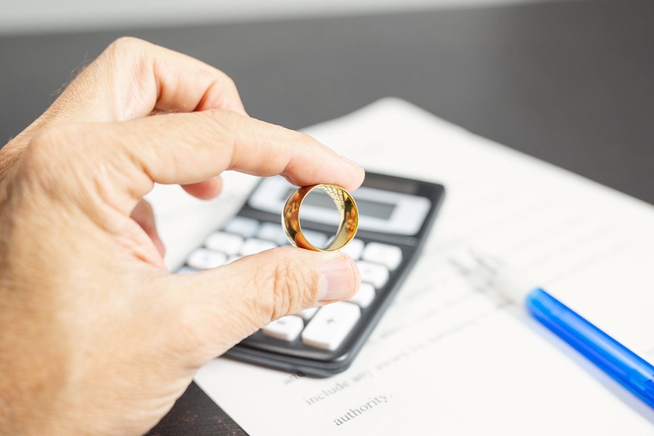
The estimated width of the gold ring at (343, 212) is 0.020 m.
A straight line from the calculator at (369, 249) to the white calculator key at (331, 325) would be 0.042 m long.
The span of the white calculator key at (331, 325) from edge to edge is 0.012 m.
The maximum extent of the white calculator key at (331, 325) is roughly 0.020 m.
